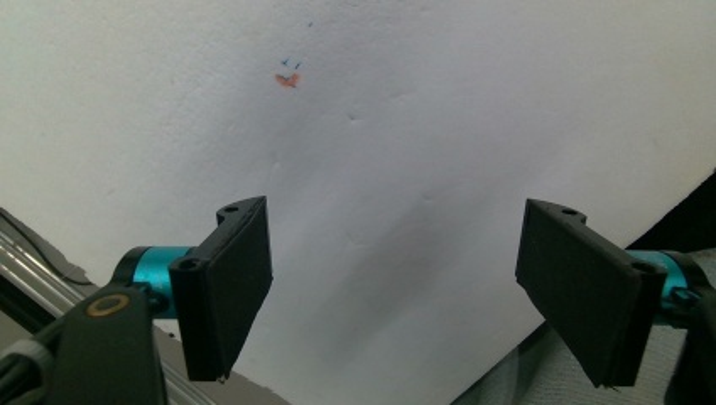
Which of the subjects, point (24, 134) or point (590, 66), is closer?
point (590, 66)

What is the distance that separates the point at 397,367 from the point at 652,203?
11.7 cm

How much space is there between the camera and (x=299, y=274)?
15.4cm

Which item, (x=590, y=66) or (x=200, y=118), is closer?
(x=590, y=66)

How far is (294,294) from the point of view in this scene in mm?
157

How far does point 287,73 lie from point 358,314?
0.101 meters

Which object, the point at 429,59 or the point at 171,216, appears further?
the point at 171,216

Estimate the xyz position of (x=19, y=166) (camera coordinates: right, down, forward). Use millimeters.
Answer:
(-147, -16, 158)

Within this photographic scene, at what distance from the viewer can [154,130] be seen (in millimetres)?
147

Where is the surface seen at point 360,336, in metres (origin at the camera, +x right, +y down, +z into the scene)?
(0.001, 0.058, 0.158)

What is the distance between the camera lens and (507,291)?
14.5 centimetres

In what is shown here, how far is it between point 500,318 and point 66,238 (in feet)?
0.632

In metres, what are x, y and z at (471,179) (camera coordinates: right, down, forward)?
(0.042, -0.009, 0.136)

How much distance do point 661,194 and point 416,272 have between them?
0.092 meters

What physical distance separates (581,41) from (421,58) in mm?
53

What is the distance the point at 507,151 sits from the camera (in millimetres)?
133

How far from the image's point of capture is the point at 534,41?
0.404ft

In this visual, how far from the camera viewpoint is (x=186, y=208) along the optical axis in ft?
0.503

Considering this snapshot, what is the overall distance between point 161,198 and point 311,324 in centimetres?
8.4

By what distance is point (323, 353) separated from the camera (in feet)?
0.531

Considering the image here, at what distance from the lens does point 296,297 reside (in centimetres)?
15.7
